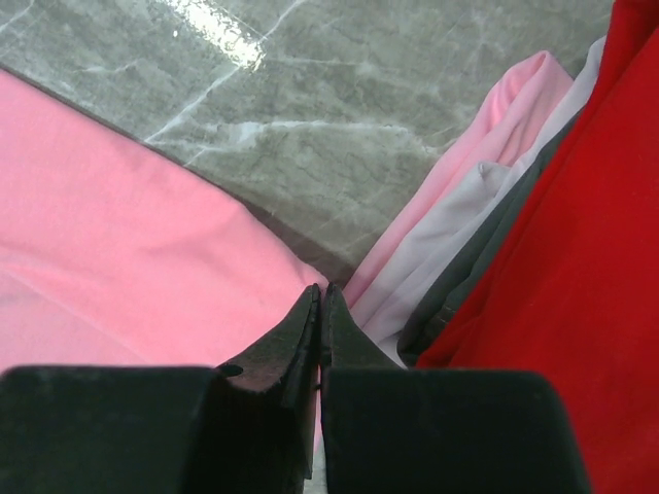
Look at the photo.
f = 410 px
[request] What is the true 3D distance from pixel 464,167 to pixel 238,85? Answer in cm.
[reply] Roughly 11.5cm in a straight line.
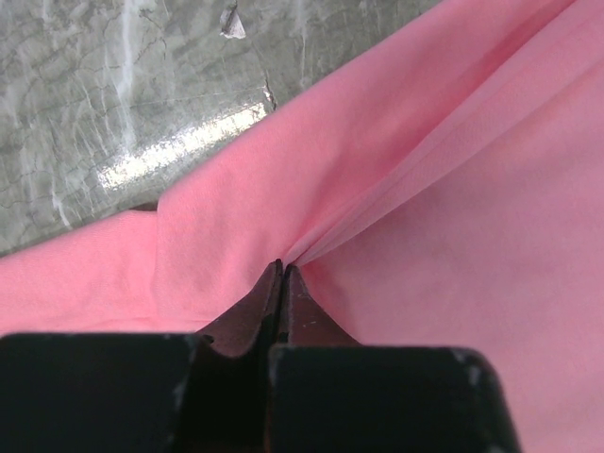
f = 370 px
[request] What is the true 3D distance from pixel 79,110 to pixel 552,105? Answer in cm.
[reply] Roughly 19.6cm in a straight line.
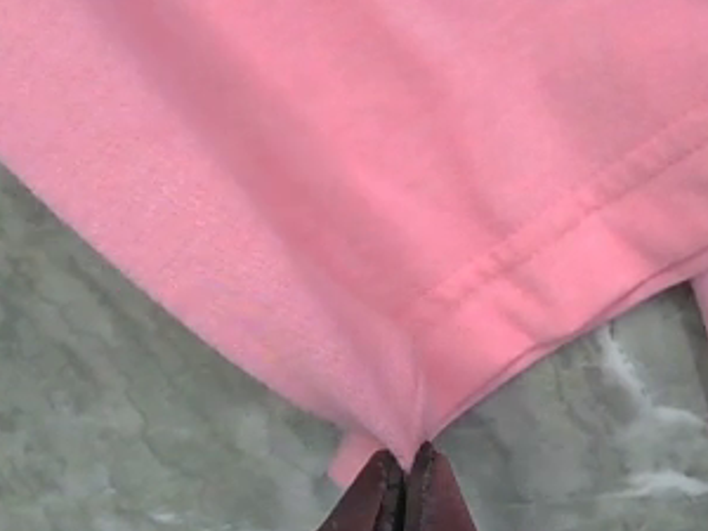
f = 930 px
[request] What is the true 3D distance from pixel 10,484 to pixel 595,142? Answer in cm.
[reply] Roughly 14.0cm in a straight line.
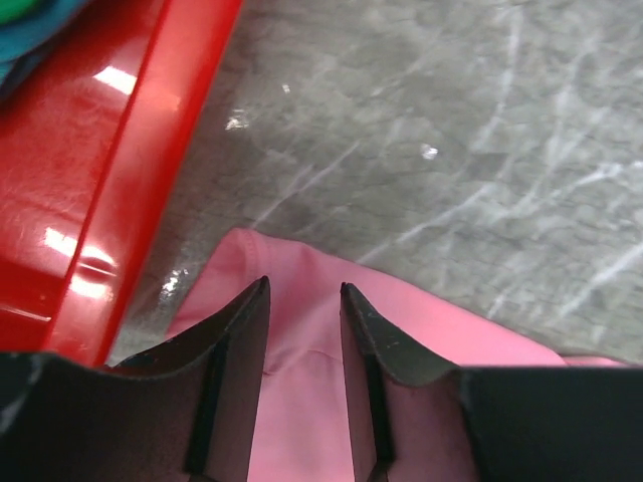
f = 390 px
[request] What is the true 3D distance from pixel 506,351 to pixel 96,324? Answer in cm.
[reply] Roughly 18.6cm in a straight line.
